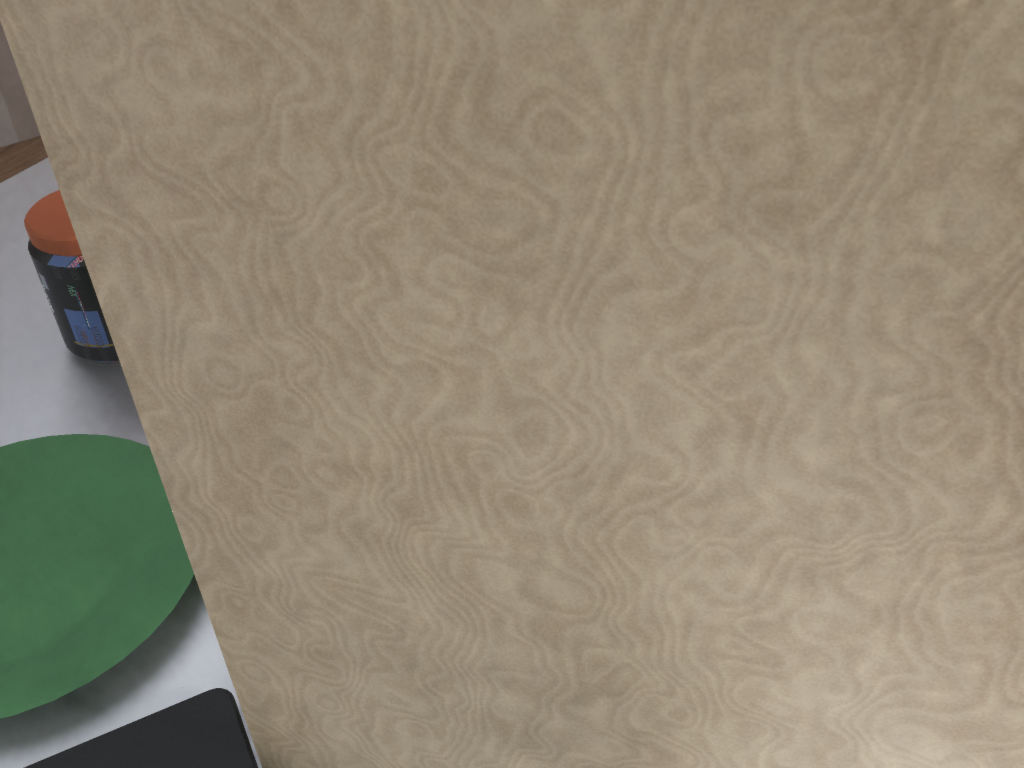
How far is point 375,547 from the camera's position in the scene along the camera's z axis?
1.064ft

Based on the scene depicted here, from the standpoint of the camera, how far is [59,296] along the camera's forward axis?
0.658m

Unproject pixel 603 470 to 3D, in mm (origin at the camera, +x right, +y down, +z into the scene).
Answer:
(25, 24, 270)

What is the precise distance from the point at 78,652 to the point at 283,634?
0.185 metres

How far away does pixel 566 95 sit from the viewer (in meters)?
0.204

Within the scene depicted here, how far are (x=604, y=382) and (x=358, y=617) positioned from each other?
0.513ft

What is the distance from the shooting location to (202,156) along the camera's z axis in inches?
9.54

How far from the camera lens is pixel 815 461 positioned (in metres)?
0.246

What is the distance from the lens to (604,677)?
33.3 cm

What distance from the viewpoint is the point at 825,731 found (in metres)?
0.316

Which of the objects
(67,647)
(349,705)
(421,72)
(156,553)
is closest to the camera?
(421,72)

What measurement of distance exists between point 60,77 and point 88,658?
0.348 meters

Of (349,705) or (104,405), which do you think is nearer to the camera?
(349,705)

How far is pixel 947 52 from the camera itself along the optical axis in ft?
0.581

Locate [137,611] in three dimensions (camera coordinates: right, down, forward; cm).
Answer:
(-19.8, 12.0, 51.7)

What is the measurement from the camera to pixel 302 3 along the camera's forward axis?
208 mm

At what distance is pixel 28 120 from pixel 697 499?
10.480 ft

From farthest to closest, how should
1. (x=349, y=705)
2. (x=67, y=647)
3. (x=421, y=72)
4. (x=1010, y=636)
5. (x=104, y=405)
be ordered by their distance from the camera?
(x=104, y=405) > (x=67, y=647) > (x=349, y=705) > (x=1010, y=636) > (x=421, y=72)

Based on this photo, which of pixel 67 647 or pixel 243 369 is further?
pixel 67 647

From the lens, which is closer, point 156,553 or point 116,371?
point 156,553

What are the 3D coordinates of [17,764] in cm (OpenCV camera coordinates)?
(-23.5, 18.1, 46.5)

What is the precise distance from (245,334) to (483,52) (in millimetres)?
116

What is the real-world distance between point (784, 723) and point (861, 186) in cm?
19.5
